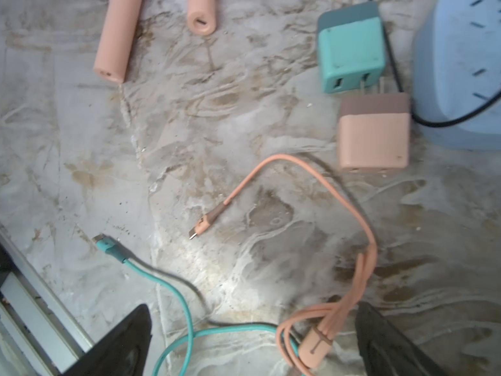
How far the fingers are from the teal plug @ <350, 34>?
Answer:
around 17.1 cm
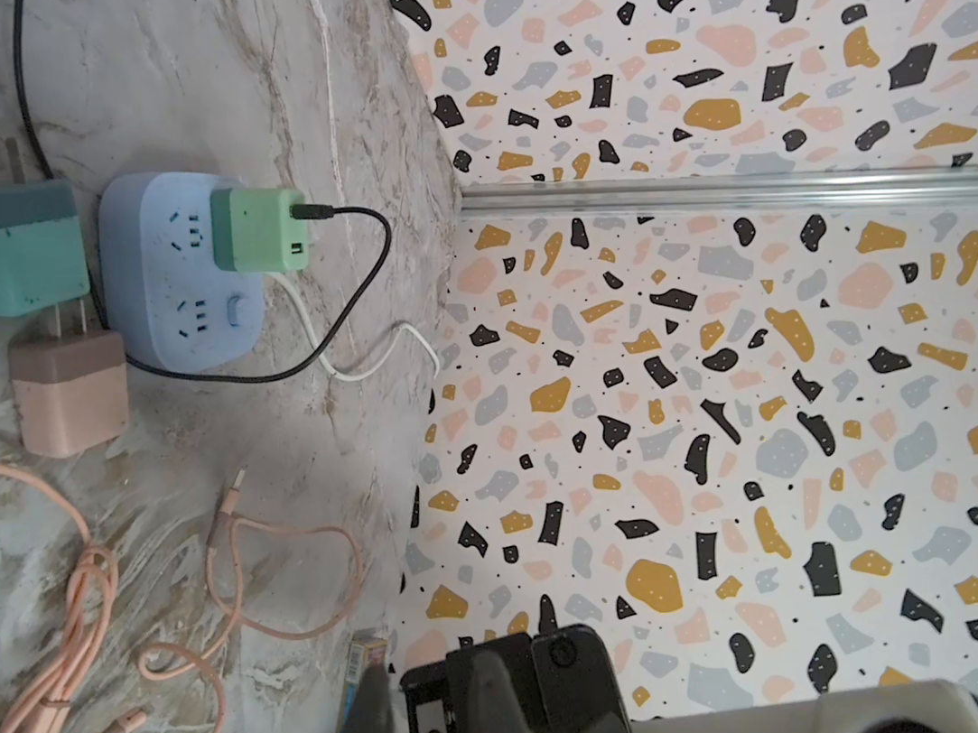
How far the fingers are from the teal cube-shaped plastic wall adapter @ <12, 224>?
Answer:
around 22.3 cm
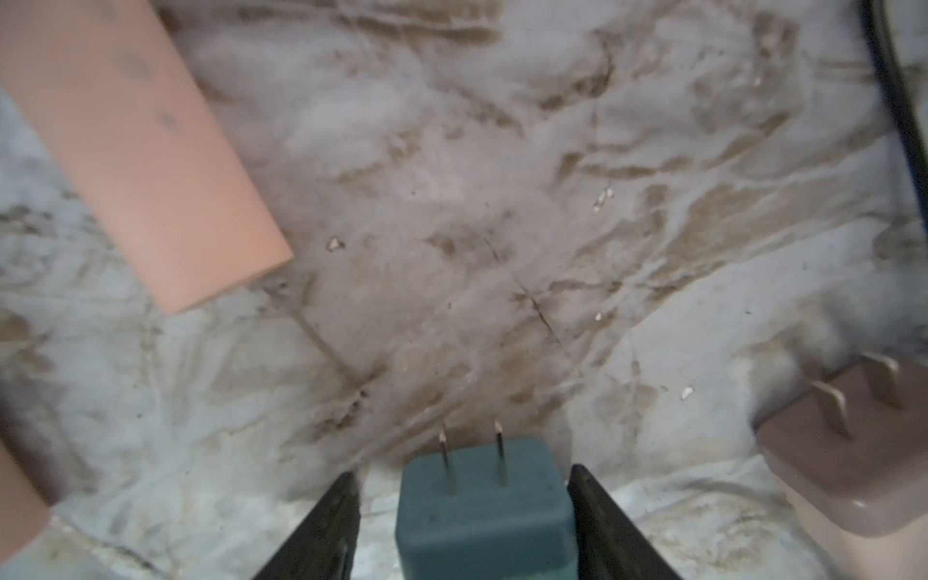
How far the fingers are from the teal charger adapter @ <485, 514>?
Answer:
around 2.5 cm
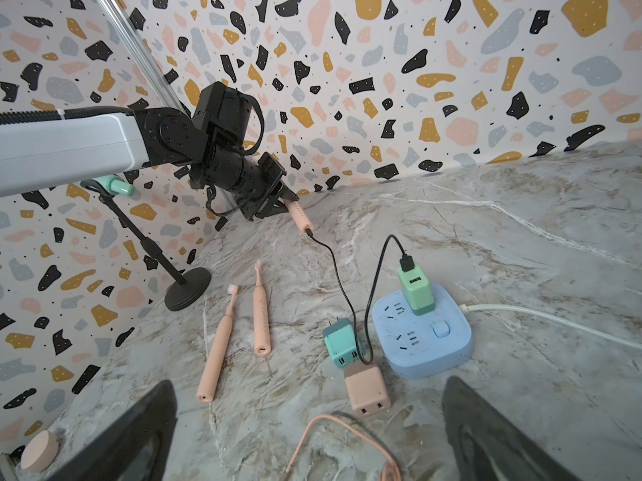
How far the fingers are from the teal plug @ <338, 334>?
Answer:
around 26.7 cm
